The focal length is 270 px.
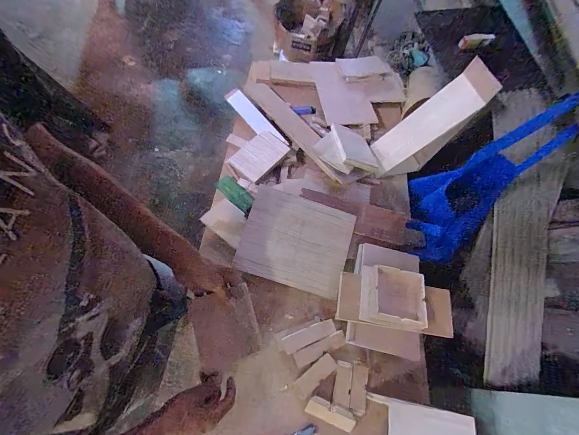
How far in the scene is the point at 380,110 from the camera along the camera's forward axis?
36.70 inches

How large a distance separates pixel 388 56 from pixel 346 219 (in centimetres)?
114.0

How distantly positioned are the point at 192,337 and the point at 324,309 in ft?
0.91

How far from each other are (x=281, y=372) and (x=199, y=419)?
17.3cm

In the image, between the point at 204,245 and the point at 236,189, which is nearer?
the point at 204,245

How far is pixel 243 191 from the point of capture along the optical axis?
707 mm

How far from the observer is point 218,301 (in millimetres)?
503

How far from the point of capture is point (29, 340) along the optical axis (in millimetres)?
217

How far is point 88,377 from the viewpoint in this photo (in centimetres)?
28.8

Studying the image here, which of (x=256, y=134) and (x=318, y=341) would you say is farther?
(x=256, y=134)

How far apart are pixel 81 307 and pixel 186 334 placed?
0.761 feet

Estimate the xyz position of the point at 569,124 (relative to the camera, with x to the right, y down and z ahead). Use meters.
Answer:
(0.484, -0.161, 0.474)

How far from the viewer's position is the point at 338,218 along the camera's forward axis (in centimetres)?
65.5

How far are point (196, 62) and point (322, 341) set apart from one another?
2597mm

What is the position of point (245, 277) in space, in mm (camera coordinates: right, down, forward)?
(-101, 135, 622)

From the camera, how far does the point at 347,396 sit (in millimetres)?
531

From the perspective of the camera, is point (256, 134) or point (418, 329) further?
point (256, 134)

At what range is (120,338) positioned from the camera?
1.070 feet

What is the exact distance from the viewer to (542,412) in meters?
0.53

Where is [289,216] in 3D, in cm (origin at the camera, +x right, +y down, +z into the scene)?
(0.1, -0.3, 64.6)

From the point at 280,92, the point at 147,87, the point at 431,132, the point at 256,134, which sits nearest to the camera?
the point at 431,132

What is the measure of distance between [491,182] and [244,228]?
58.4 centimetres

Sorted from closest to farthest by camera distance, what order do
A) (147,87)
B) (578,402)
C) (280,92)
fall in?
1. (578,402)
2. (280,92)
3. (147,87)
